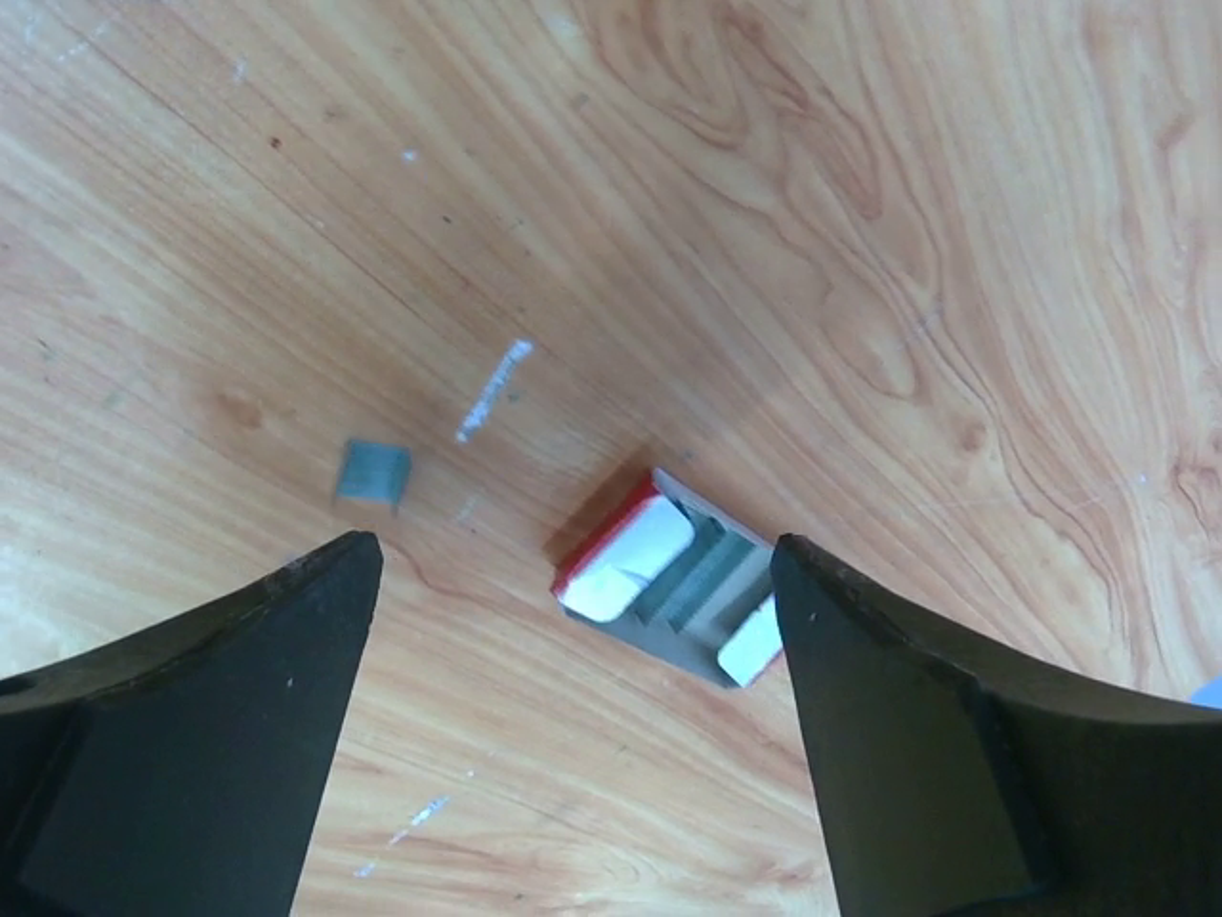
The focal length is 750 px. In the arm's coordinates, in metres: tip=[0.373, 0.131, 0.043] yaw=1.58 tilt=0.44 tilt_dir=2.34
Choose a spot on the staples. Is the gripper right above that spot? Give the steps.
Staples: at (373, 470)
Going straight down, the gripper lands at: (541, 482)
Offset right in the image ≈ -0.035 m
Offset up in the image ≈ 0.010 m
Image right, in the arm's axes = (cos(yaw), sin(yaw)) = (cos(1.58), sin(1.58)) = (-0.009, 1.000)
Image up, in the arm's axes = (-sin(yaw), cos(yaw)) = (-1.000, -0.009)
Move = offset right * image right + offset up * image up = -0.035 * (-0.009, 1.000) + 0.010 * (-1.000, -0.009) = (-0.010, -0.035) m
New position = tip + move = (0.373, 0.131) + (-0.010, -0.035) = (0.363, 0.096) m
Length of the move = sqrt((-0.010)^2 + (-0.035)^2) = 0.036 m
Lined up (within 0.02 m)? 0.036 >= 0.02, so no
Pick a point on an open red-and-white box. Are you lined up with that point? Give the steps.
Open red-and-white box: at (659, 575)
Going straight down, the gripper lands at: (541, 482)
Offset right in the image ≈ 0.027 m
Offset up in the image ≈ -0.028 m
Image right, in the arm's axes = (cos(yaw), sin(yaw)) = (cos(1.58), sin(1.58)) = (-0.009, 1.000)
Image up, in the arm's axes = (-sin(yaw), cos(yaw)) = (-1.000, -0.009)
Move = offset right * image right + offset up * image up = 0.027 * (-0.009, 1.000) + (-0.028) * (-1.000, -0.009) = (0.028, 0.027) m
New position = tip + move = (0.373, 0.131) + (0.028, 0.027) = (0.401, 0.158) m
Length of the move = sqrt(0.028^2 + 0.027^2) = 0.039 m
Lined up (within 0.02 m)? 0.039 >= 0.02, so no
